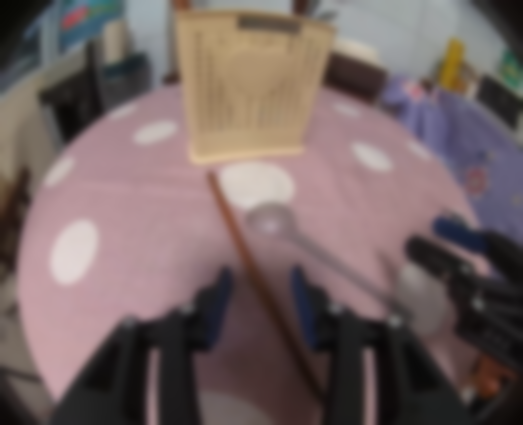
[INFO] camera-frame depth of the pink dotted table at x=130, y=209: 156 mm
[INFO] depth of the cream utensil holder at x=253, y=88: 148 mm
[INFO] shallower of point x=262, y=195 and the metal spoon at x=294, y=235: the metal spoon at x=294, y=235
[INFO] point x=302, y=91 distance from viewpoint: 163 mm
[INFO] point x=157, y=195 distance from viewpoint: 168 mm
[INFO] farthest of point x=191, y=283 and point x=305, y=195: point x=305, y=195
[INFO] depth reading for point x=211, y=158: 199 mm
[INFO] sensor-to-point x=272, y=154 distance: 215 mm
